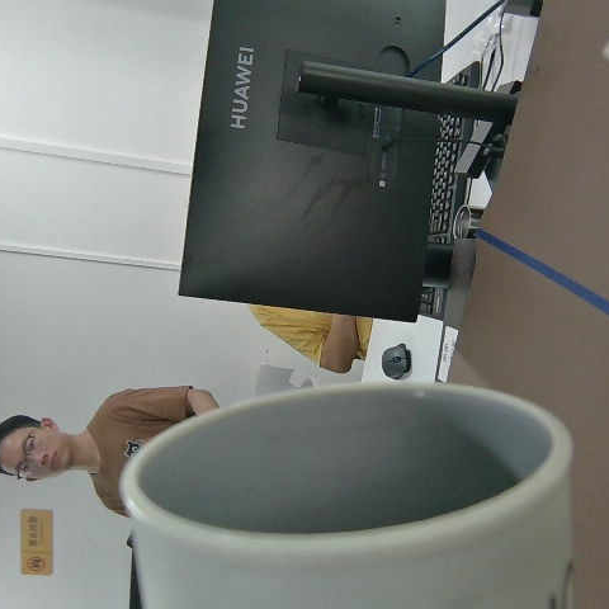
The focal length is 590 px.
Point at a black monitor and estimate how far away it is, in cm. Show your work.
Position in the image: (312, 190)
Edges: (198, 135), (433, 161)
Apparent span = √((433 − 198)² + (161 − 135)²) = 236 px
Actual span ≈ 31.0 cm
Depth = focal length × actual span ÷ apparent span = 590 × 31.0 ÷ 236 = 77.5 cm
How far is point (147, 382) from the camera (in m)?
2.736
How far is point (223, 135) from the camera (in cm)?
72.9
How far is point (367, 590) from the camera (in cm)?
8.7
